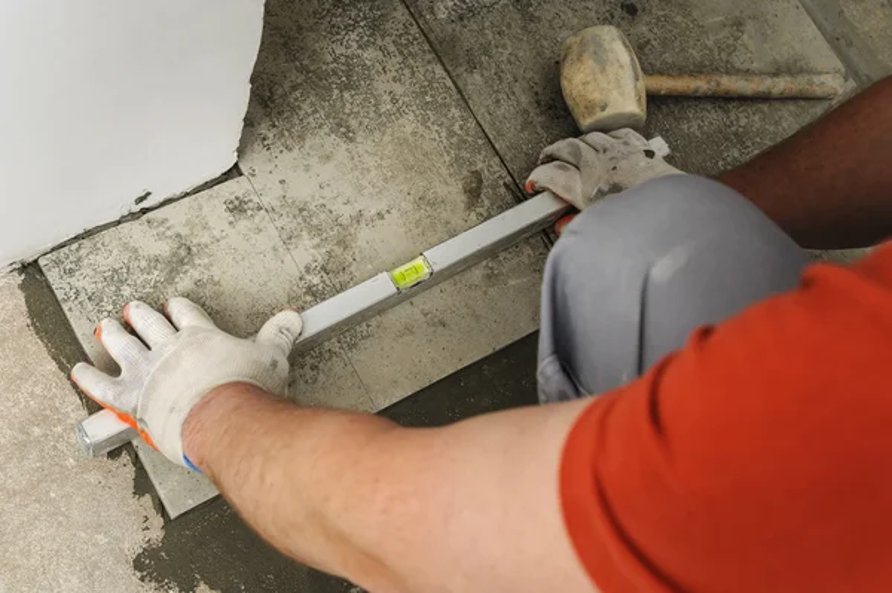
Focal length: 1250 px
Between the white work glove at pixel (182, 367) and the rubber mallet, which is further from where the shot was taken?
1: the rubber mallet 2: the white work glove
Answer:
1
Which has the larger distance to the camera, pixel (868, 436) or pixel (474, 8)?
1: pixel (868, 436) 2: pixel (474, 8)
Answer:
2
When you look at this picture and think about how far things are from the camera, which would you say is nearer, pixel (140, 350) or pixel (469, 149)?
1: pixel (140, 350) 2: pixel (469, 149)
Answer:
1
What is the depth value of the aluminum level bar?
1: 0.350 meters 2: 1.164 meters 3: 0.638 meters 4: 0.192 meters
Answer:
2
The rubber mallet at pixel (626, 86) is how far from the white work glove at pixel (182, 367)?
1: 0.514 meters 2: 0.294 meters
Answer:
1
